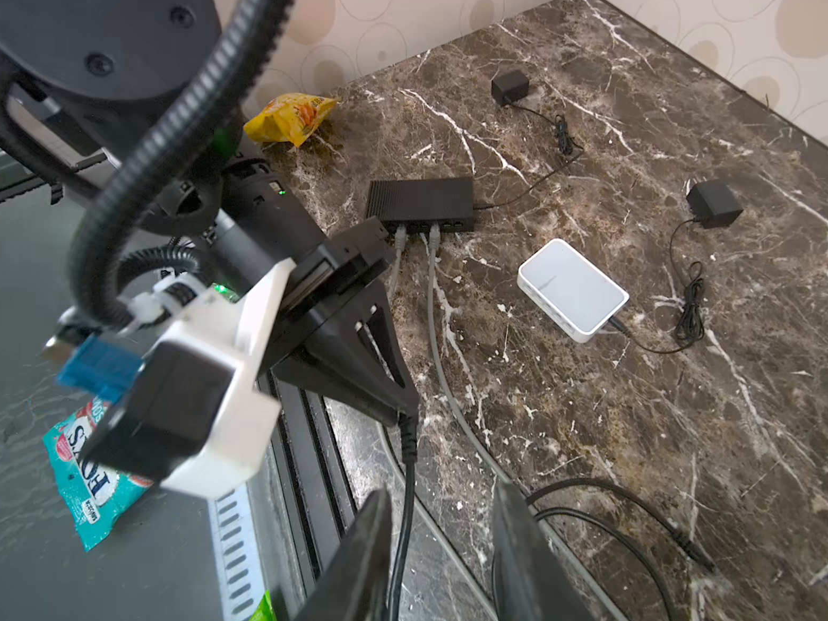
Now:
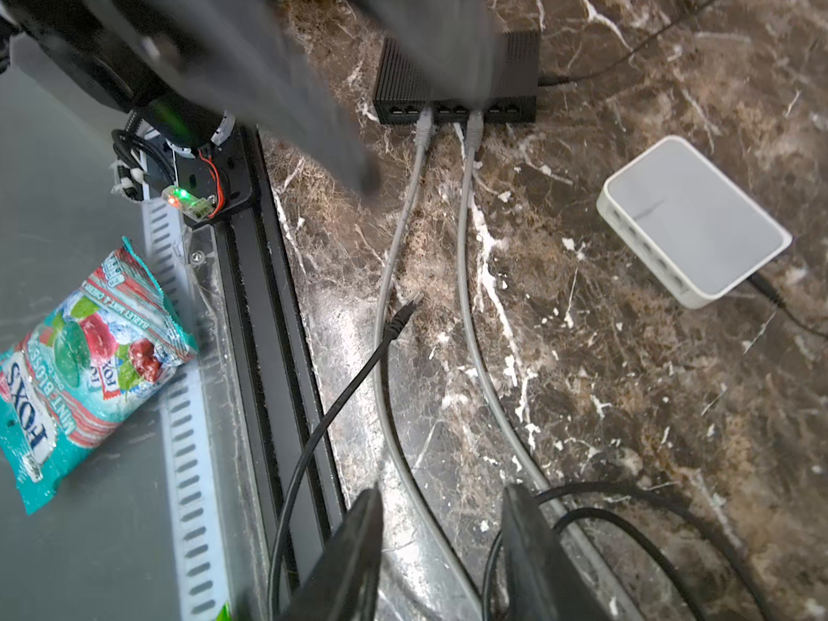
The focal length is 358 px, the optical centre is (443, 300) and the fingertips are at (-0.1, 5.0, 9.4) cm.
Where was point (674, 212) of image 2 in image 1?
[562, 284]
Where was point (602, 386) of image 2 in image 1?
[530, 398]
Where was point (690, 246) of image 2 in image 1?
[574, 304]
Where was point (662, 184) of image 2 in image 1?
[553, 267]
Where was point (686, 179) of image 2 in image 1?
[567, 263]
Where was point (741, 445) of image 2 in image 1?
[619, 426]
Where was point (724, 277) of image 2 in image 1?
[594, 321]
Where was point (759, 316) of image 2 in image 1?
[621, 345]
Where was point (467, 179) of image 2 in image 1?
[431, 269]
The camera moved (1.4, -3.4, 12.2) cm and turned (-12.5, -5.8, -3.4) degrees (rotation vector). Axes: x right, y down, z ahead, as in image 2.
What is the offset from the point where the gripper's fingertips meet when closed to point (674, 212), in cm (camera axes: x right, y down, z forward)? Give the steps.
Match in image 1: (562, 284)
Lens distortion: small
With the camera's turn undone = (562, 284) rotated by (12.5, 5.8, 3.4) degrees = (612, 210)
Disparity in x = 612 - 674 = -62 px
Pixels from centre = 612 - 443 = 169 px
Depth = (focal length * move right - pixels from centre * move ahead) / disparity = (358 * 1.4 - 169 * 12.2) / (-62) = (501.2 - 2061.8) / (-62) = -1560.6 / (-62) = 25.2 cm
Right of the camera: about 16.3 cm
Down from the camera: about -5.8 cm
Offset = (right, down, depth) - fingertips = (16.3, -5.8, 25.2) - (-0.1, 5.0, 9.4) = (16.4, -10.8, 15.8) cm
Between the fingers? no
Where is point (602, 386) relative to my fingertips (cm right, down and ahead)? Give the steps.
Match in image 1: (530, 398)
Lens distortion: small
With the camera's turn undone = (530, 398) rotated by (12.5, 5.8, 3.4) degrees = (562, 325)
Disparity in y = 325 - 386 = -61 px
Pixels from centre = 325 - 300 = 25 px
Depth = (focal length * move down - pixels from centre * move ahead) / disparity = (358 * (-3.4) - 25 * 12.2) / (-61) = (-1217.2 - 305) / (-61) = -1522.2 / (-61) = 25.0 cm
Right of the camera: about 11.1 cm
Down from the camera: about 5.6 cm
Offset = (right, down, depth) - fingertips = (11.1, 5.6, 25.0) - (-0.1, 5.0, 9.4) = (11.2, 0.6, 15.6) cm
Between the fingers? no
